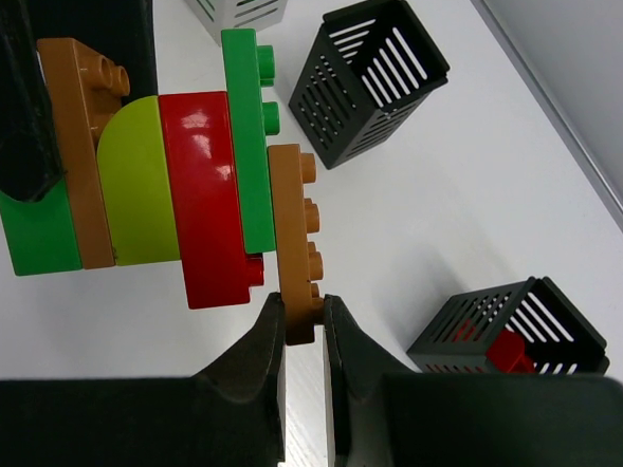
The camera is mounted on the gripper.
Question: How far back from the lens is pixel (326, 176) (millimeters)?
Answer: 385

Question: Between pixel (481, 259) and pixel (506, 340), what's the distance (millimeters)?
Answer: 107

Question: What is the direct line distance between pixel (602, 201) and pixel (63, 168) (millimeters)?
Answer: 554

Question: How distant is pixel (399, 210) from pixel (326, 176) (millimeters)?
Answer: 78

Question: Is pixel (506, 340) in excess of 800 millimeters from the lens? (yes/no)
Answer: No.

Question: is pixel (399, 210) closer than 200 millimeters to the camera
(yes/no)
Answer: No.

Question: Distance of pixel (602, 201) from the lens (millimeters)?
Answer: 484

